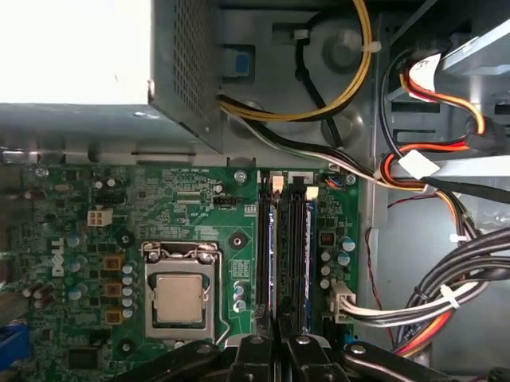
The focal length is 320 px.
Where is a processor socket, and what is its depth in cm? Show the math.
Pixel: (178, 299)
Edge pixels: (154, 299), (203, 299)
Span in the image = 203 − 154 = 49 px
Physical span ≈ 3.3 cm
Distance = focal length × physical span ÷ span in the image = 320 × 3.3 ÷ 49 = 21.6 cm
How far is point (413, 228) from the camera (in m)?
0.23
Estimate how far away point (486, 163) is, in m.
0.11
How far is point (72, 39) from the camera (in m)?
0.07
